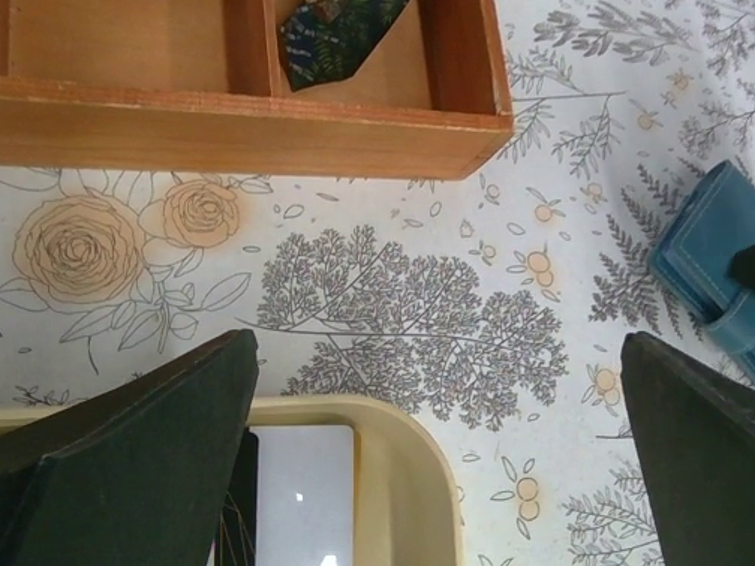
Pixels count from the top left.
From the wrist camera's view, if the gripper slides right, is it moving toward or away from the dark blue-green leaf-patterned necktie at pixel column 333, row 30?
Away from
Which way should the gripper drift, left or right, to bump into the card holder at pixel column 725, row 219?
Right
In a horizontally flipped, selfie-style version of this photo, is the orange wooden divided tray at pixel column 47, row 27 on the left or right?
Right
